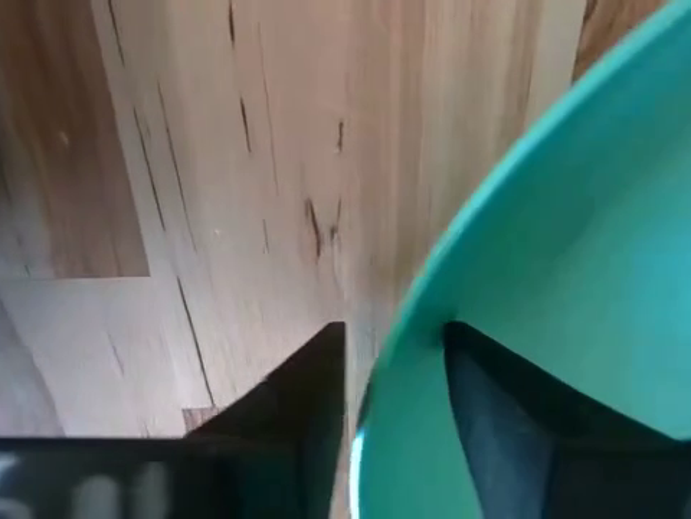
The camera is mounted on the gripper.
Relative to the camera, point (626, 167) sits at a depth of 93 mm.
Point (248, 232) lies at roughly 104 mm from the camera.
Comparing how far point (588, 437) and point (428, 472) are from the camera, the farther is point (428, 472).
